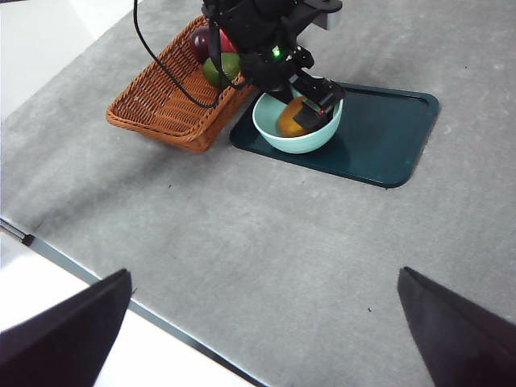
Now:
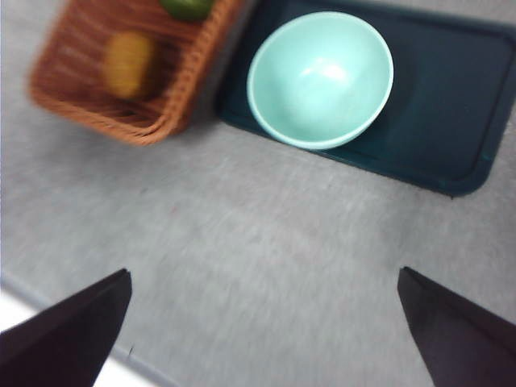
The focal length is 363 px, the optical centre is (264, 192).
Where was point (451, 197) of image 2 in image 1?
[386, 188]
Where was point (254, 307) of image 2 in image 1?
[237, 259]
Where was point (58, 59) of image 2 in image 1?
[128, 101]
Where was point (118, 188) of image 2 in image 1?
[151, 184]
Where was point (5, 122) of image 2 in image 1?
[78, 145]
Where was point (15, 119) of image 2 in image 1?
[86, 144]
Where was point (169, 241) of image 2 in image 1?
[181, 217]
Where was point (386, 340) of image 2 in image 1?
[334, 279]
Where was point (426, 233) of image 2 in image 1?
[367, 209]
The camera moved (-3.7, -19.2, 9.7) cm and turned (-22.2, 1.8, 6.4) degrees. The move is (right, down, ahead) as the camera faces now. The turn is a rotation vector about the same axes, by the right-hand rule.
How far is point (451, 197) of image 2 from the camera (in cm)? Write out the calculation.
Same point in image 1: (386, 188)
Lens distortion: small
With the camera's turn undone = (386, 188) rotated by (22.2, -1.8, -6.4) degrees = (374, 26)
Parallax in y = 26 - 197 = -171 px
Pixels from centre = 26 - 192 = -166 px
Depth = (focal length * move down - pixels from centre * move ahead) / parallax = (363 * (-19.2) - (-166) * 9.7) / (-171) = (-6969.6 - (-1610.2)) / (-171) = -5359.4 / (-171) = 31.3 cm
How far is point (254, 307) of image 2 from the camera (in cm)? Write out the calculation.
Same point in image 1: (237, 259)
Lens distortion: small
With the camera's turn undone = (237, 259) rotated by (22.2, -1.8, -6.4) degrees = (225, 120)
Parallax in y = 120 - 307 = -187 px
Pixels from centre = 120 - 192 = -72 px
Depth = (focal length * move down - pixels from centre * move ahead) / parallax = (363 * (-19.2) - (-72) * 9.7) / (-187) = (-6969.6 - (-698.4)) / (-187) = -6271.2 / (-187) = 33.5 cm
